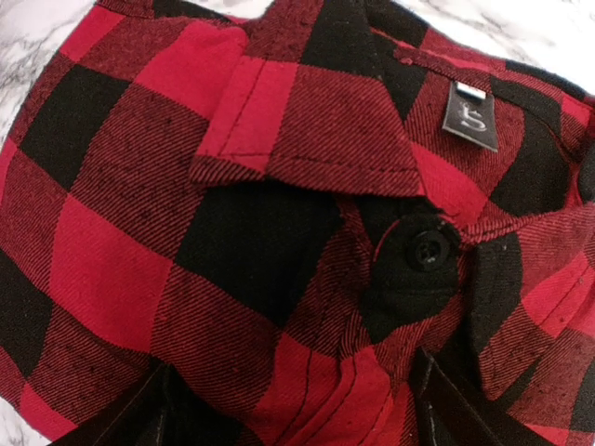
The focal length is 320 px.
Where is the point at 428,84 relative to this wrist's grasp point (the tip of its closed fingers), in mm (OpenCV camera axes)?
(45, -97, 0)

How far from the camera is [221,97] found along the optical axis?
89 mm

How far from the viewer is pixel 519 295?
7.5 cm

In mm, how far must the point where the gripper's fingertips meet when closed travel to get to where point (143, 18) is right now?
143

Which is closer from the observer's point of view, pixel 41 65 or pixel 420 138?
pixel 420 138

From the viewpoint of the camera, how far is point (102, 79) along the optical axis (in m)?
0.090

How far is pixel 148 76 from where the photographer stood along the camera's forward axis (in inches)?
3.54

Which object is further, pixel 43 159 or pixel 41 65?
pixel 41 65

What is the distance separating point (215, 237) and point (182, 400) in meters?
0.050

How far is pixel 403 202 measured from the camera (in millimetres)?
82

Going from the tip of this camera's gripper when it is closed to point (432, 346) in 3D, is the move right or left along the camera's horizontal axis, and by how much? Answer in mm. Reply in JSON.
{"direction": "right", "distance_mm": 40}

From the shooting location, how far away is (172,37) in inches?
3.71

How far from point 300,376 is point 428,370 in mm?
38

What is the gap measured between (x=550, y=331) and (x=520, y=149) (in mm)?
61

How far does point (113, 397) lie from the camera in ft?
0.269

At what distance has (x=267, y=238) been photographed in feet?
0.276

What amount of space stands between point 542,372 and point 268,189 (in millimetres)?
101

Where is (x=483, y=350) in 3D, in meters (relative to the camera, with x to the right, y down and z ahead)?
(0.054, 0.036, 0.073)

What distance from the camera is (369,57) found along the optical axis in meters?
0.087

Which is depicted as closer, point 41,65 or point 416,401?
point 416,401

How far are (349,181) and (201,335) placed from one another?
0.057 m

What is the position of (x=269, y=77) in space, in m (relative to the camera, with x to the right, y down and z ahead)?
(-0.006, -0.042, 0.089)

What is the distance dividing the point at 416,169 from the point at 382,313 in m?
0.040

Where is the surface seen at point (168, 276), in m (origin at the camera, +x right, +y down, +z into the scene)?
(-0.033, 0.015, 0.083)

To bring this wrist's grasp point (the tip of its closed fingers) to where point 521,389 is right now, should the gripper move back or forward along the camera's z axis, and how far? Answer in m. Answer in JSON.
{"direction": "back", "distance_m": 0.024}
